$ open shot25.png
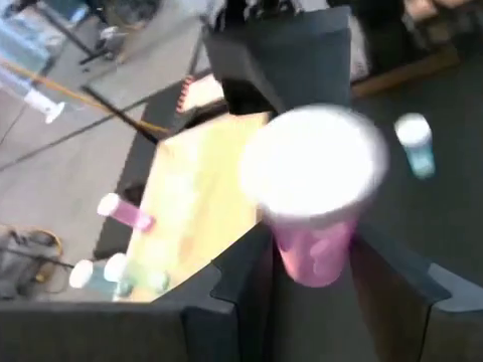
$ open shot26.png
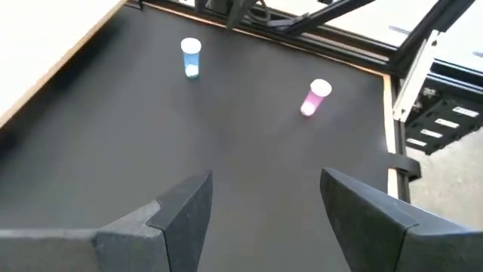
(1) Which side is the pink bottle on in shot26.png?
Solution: right
